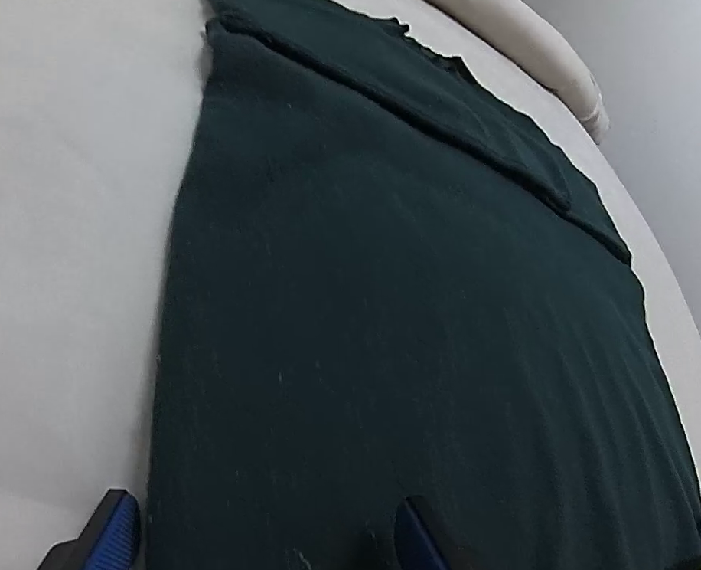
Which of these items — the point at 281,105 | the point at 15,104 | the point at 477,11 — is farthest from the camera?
the point at 477,11

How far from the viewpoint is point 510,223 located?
316mm

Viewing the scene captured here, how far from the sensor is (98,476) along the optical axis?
0.095 m

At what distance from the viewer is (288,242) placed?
6.87 inches

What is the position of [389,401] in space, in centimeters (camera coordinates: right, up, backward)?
(1.4, -3.9, -15.6)

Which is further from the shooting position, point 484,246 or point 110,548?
point 484,246

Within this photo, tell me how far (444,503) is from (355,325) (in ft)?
0.229

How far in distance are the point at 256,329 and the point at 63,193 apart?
0.268 ft

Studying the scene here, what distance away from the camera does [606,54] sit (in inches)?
65.02

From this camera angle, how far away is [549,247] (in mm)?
341

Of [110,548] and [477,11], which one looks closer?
[110,548]

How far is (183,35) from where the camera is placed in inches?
9.54

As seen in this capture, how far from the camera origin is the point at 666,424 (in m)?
0.329

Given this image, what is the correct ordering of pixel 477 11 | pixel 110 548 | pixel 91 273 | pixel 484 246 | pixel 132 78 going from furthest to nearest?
pixel 477 11 > pixel 484 246 > pixel 132 78 > pixel 91 273 > pixel 110 548

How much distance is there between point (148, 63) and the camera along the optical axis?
206 millimetres

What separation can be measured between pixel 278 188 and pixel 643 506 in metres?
0.277

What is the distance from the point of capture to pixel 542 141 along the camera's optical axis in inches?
20.92

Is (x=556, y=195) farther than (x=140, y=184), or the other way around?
(x=556, y=195)

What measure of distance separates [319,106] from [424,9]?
63.6cm

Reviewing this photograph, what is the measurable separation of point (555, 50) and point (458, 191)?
85.3 centimetres

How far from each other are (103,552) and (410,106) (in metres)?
0.336

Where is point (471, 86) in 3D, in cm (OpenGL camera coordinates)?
(14.7, 23.5, -50.7)

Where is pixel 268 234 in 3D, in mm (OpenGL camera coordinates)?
(-29, 19, -171)
